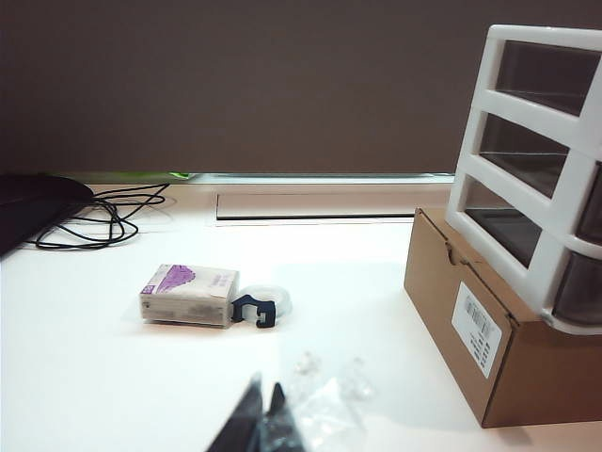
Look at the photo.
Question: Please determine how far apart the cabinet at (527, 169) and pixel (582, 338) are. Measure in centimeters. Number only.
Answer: 11.1

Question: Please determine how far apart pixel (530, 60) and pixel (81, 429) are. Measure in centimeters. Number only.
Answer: 36.5

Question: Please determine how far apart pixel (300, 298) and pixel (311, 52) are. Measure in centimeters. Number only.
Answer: 34.6

